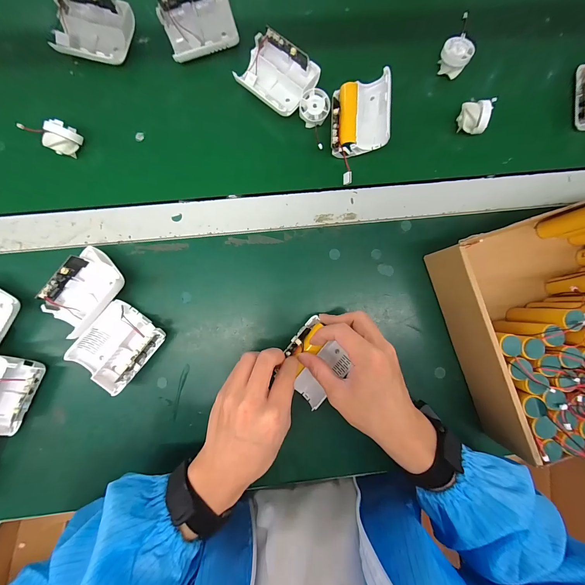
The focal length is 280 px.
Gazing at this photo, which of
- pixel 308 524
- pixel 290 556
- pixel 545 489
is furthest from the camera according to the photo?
pixel 545 489

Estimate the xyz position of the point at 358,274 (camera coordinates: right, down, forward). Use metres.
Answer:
(0.080, -0.022, 0.340)

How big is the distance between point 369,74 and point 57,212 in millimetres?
418

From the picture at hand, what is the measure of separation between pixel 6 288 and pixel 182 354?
8.04 inches

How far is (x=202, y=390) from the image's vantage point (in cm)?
33.0

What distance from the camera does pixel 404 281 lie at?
34.5 cm

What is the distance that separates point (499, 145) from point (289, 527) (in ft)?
1.638

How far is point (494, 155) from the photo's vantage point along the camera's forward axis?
361 mm

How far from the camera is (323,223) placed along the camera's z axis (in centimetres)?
33.9

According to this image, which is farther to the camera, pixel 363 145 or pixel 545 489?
pixel 545 489

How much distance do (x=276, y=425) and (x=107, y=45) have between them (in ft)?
1.539

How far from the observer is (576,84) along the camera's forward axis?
0.356 m

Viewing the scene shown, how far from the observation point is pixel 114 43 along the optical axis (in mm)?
334

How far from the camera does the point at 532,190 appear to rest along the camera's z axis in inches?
13.70

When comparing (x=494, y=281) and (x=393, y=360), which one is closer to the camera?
(x=393, y=360)

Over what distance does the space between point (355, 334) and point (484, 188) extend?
25.8 cm

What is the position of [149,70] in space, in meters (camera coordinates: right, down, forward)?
(-0.178, -0.276, 0.349)

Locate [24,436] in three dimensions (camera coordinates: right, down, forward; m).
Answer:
(-0.303, 0.163, 0.317)

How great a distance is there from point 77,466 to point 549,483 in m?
0.894

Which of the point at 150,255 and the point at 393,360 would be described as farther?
the point at 150,255

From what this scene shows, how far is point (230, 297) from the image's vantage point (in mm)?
334

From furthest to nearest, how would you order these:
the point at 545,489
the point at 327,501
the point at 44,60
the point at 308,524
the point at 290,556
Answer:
the point at 545,489
the point at 44,60
the point at 327,501
the point at 308,524
the point at 290,556

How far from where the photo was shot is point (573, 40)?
36.4 cm
